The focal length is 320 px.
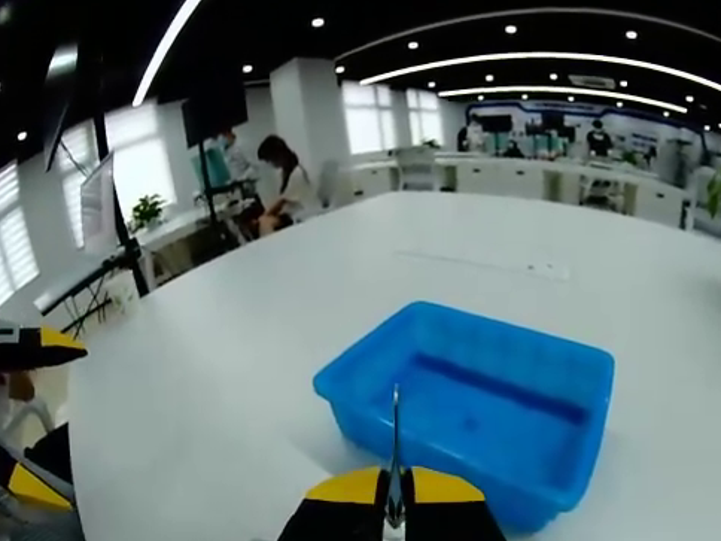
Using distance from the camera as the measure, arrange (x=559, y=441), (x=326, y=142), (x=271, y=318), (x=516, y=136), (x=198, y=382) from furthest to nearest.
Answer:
(x=516, y=136)
(x=326, y=142)
(x=271, y=318)
(x=198, y=382)
(x=559, y=441)

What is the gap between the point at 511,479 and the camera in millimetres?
102

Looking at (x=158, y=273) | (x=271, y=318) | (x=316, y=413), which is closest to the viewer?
(x=316, y=413)

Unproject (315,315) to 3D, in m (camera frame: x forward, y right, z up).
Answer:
(0.378, -0.056, -0.053)

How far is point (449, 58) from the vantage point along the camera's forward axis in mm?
4029

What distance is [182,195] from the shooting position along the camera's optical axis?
383.6 centimetres

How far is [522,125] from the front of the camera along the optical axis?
4.547m

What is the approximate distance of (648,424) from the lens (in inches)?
5.43

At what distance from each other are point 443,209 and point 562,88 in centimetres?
553.8

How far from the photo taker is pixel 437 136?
5759 millimetres

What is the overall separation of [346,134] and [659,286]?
4.652 meters

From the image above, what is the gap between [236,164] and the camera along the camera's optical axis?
1.804 metres

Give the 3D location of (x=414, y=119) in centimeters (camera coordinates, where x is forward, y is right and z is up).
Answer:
(565.5, 98.3, 299.9)

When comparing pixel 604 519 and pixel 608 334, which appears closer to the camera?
pixel 604 519

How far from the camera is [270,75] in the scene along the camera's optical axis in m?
3.838

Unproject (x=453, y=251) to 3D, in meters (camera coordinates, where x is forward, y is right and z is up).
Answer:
(0.508, 0.153, 0.034)

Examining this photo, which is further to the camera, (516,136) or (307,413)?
(516,136)

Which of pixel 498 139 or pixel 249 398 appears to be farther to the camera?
pixel 498 139

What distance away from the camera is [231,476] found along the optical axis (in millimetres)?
177

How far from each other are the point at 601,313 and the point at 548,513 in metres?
0.270

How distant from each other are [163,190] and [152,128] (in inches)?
35.87

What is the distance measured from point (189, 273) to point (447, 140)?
236.03 inches

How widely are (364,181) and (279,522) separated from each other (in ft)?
11.705
